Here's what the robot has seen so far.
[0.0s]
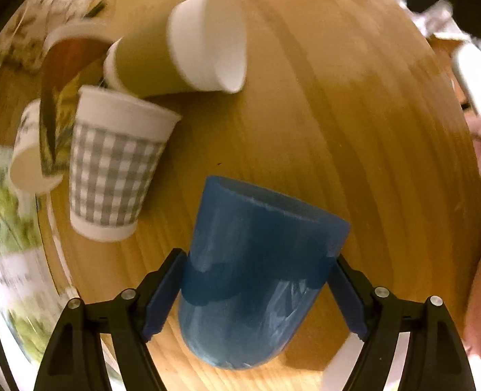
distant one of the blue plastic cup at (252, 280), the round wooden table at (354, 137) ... the round wooden table
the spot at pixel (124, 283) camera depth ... 15 centimeters
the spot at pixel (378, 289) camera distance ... 7 centimeters
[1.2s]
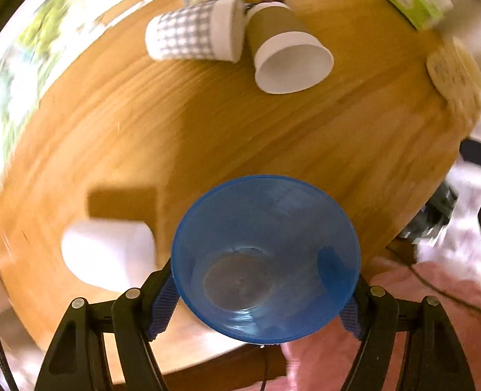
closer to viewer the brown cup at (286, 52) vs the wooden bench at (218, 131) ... the brown cup
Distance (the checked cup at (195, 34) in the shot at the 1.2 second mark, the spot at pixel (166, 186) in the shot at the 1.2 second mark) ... 14 centimeters
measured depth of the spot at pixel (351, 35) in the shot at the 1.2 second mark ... 19 centimeters
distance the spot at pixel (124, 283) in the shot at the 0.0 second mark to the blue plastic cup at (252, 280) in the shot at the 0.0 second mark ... 14 centimeters
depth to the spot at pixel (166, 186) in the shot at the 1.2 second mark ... 20 centimeters
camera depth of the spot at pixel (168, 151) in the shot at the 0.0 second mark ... 14 centimeters
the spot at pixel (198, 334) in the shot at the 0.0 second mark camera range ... 9 centimeters
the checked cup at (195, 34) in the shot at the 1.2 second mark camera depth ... 13 centimeters
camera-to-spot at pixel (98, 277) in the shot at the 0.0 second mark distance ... 16 centimeters
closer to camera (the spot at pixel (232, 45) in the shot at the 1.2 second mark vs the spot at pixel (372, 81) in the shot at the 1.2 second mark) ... the spot at pixel (232, 45) in the shot at the 1.2 second mark
